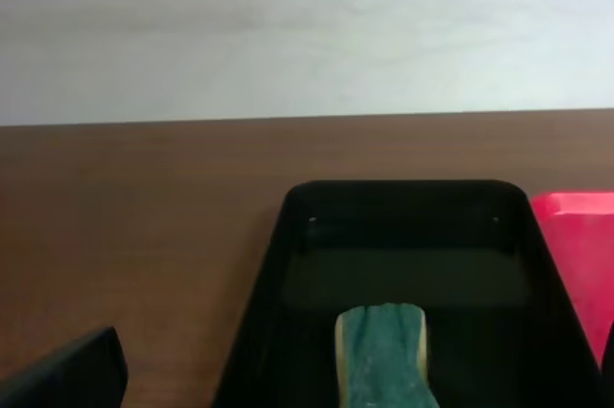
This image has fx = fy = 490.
[INFO] the black tray @ (431, 243) forward distance from tips along the gripper's pointing direction (centimeters): 25.5
[INFO] lateral move to align with the black tray @ (431, 243) (centimeters; use signs: + is left): -5.0
